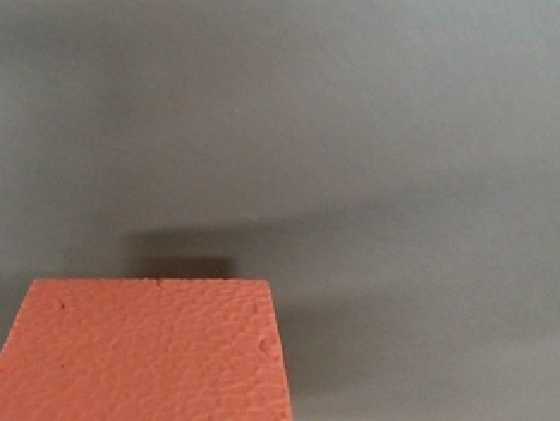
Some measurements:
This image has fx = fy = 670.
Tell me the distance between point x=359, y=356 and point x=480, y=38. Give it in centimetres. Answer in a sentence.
The vector from point x=359, y=356 to point x=480, y=38 has a length of 9.8 centimetres.

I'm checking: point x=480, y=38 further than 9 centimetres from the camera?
yes

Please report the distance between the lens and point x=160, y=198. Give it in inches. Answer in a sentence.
The camera is separated from point x=160, y=198 by 7.4 inches.

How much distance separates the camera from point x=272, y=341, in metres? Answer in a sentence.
In camera coordinates, point x=272, y=341 has a depth of 0.147 metres.

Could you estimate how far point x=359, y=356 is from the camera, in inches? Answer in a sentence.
Along the camera's viewing axis, point x=359, y=356 is 8.3 inches out.

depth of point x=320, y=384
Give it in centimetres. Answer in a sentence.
The estimated depth of point x=320, y=384 from the camera is 21.3 centimetres.

